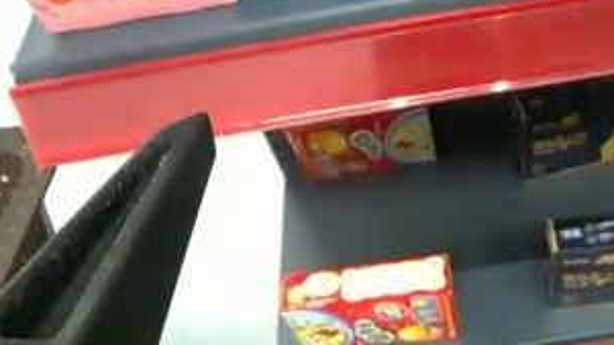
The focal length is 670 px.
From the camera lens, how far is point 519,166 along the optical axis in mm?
753

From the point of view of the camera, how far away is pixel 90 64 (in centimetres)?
33.1

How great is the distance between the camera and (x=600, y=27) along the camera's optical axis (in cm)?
27.8

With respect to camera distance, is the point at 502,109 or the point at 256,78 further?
the point at 502,109

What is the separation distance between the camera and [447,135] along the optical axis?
83.3 centimetres

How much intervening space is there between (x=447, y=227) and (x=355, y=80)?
478mm

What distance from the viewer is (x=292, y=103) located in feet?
1.03

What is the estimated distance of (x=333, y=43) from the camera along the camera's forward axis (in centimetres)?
29.8

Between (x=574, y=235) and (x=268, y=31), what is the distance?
395 mm

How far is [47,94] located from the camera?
1.112 feet

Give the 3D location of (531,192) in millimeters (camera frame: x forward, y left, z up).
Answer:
(749, -264, -24)

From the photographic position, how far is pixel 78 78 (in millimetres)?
327

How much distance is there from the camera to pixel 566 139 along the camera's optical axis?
2.318 ft

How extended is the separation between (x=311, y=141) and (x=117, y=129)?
45.4 centimetres

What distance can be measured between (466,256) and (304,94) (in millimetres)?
471

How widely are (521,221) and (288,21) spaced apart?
0.51 meters

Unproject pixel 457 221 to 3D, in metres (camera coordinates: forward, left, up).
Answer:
(0.750, -0.176, -0.057)

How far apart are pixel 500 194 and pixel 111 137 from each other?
20.79 inches

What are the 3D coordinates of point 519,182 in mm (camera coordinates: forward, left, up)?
(762, -253, -12)
